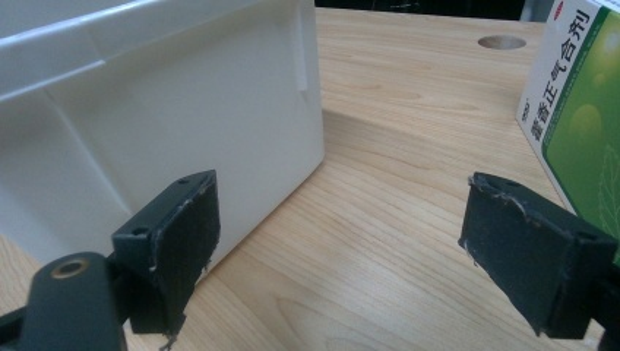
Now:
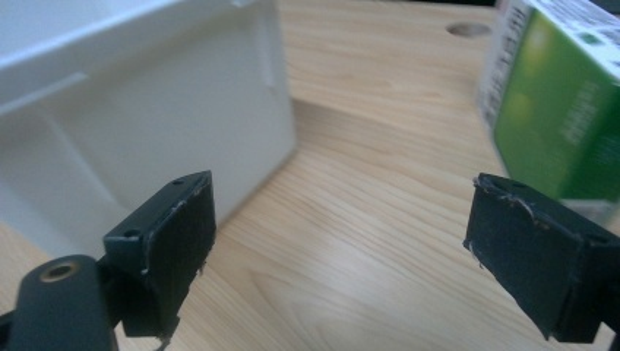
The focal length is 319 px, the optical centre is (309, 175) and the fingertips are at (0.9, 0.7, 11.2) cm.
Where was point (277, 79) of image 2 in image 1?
[310, 82]
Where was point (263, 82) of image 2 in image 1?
[295, 85]
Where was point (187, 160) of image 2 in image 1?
[204, 165]
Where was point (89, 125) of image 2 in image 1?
[104, 120]
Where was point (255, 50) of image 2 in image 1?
[288, 49]
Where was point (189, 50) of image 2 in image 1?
[219, 44]
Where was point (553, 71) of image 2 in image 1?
out of view
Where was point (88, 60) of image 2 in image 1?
[108, 46]
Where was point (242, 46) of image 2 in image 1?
[274, 44]
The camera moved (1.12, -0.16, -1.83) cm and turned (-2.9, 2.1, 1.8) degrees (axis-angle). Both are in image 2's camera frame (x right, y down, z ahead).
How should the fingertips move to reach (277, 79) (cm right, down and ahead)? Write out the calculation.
In image 1: (310, 82)
Lens distortion: small
Without the rotation = (310, 82) rotated by (2.9, -2.1, -1.8) degrees = (295, 64)
Disparity in x = 295 − 277 = 18 px
Pixels from centre = 295 − 309 = -14 px
Depth = (focal length × move right − pixels from centre × move ahead) ÷ disparity = (319 × 1.12 − (-14) × (-1.83)) ÷ 18 = (357.28 − 25.62) ÷ 18 = 331.66 ÷ 18 = 18.4 cm
Right of the camera = (x − centre x) × depth ÷ focal length = (277 − 309) × 18.4 ÷ 319 = -1.8 cm
Down from the camera = (y − centre y) × depth ÷ focal length = (79 − 175) × 18.4 ÷ 319 = -5.5 cm
Offset = (right, down, depth) − fingertips = (-1.8, -5.5, 18.4) − (0.9, 0.7, 11.2) = (-2.7, -6.2, 7.2) cm
Would the fingertips close on that exact spot? no
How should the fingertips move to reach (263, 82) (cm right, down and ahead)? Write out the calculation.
In image 1: (295, 85)
Lens distortion: small
Without the rotation = (295, 85) rotated by (2.9, -2.1, -1.8) degrees = (280, 68)
Disparity in x = 280 − 263 = 17 px
Pixels from centre = 280 − 309 = -29 px
Depth = (focal length × move right − pixels from centre × move ahead) ÷ disparity = (319 × 1.12 − (-29) × (-1.83)) ÷ 17 = (357.28 − 53.07) ÷ 17 = 304.21 ÷ 17 = 17.9 cm
Right of the camera = (x − centre x) × depth ÷ focal length = (263 − 309) × 17.9 ÷ 319 = -2.6 cm
Down from the camera = (y − centre y) × depth ÷ focal length = (82 − 175) × 17.9 ÷ 319 = -5.2 cm
Offset = (right, down, depth) − fingertips = (-2.6, -5.2, 17.9) − (0.9, 0.7, 11.2) = (-3.5, -5.9, 6.7) cm
Would the fingertips close on that exact spot? no
